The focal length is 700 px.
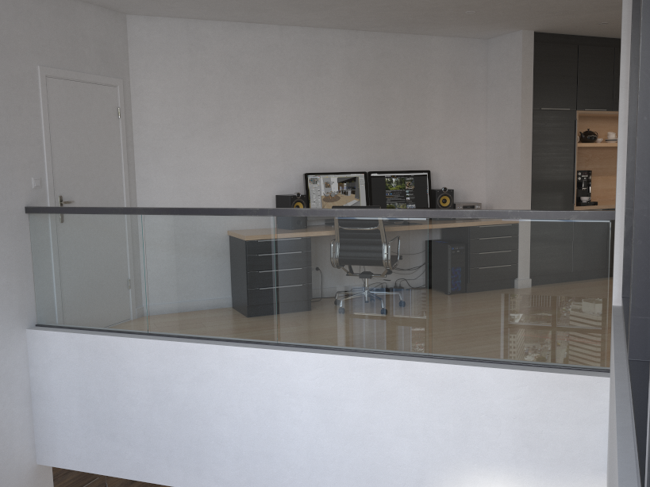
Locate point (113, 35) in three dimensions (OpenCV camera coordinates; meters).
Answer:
(-1.81, -1.78, 6.12)

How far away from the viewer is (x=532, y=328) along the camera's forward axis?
13.1ft

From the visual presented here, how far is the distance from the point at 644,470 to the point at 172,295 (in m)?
3.73

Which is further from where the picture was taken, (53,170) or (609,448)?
(53,170)

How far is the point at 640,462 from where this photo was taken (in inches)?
65.1

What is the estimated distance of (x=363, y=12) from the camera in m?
6.28

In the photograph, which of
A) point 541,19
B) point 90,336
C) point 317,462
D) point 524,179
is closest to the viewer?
point 317,462

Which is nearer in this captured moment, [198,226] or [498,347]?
[498,347]

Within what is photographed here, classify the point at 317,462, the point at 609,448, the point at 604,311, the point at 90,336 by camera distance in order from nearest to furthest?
1. the point at 609,448
2. the point at 604,311
3. the point at 317,462
4. the point at 90,336

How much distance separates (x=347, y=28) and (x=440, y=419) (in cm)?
431

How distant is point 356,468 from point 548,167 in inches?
175

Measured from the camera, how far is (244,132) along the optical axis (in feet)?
22.3

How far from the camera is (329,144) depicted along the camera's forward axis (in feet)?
23.4

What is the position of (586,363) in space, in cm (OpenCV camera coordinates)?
(147, 67, 389)

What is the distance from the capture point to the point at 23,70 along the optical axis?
17.1ft

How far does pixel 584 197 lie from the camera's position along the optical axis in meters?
7.93

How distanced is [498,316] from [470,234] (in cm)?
51

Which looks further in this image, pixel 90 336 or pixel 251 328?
pixel 90 336

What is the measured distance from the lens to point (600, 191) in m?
8.61

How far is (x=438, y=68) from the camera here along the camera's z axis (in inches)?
297

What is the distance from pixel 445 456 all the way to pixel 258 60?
4215 millimetres

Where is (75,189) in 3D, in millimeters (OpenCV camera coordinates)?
(-1997, -429, 5725)

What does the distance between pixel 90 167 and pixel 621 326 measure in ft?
14.3
